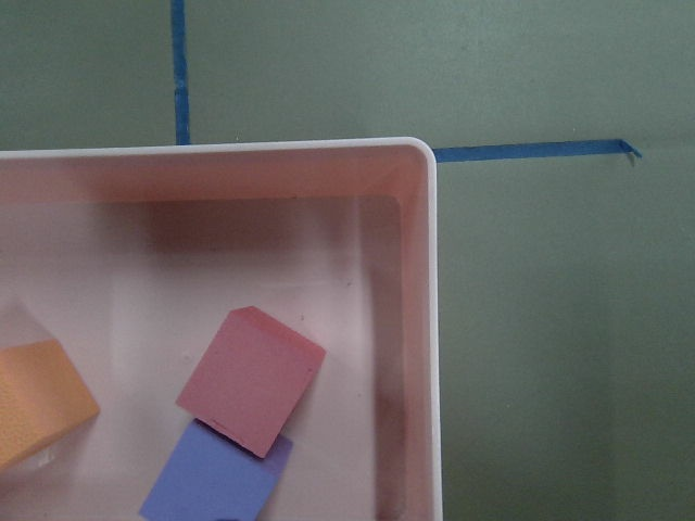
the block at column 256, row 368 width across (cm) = 6.0
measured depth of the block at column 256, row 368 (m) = 0.290
